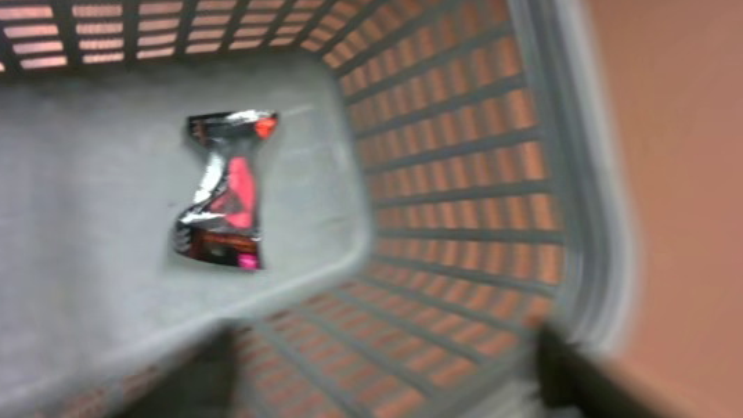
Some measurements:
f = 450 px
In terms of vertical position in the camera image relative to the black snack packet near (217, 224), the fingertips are further down.
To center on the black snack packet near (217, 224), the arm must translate left.
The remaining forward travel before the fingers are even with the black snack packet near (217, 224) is 0.253 m.
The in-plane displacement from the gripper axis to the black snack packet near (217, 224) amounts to 0.145 m to the left and 0.127 m down.
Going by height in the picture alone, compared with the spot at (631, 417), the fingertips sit higher.
